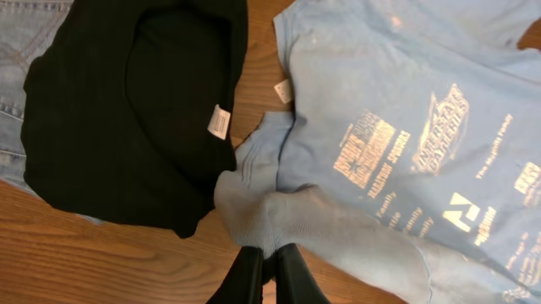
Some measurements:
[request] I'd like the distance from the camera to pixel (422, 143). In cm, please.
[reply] 36 centimetres
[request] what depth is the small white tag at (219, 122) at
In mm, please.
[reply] 258 millimetres
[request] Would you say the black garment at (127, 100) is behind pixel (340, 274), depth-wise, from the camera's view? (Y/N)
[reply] N
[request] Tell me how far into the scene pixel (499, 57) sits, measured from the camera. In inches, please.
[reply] 15 inches
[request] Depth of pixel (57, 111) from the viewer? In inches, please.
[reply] 10 inches
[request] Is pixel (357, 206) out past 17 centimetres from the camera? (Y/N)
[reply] Y
